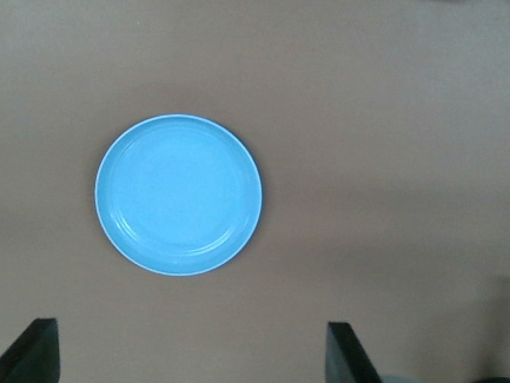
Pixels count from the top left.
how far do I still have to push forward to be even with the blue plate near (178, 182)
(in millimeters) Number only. 396
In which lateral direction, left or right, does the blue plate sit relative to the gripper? left
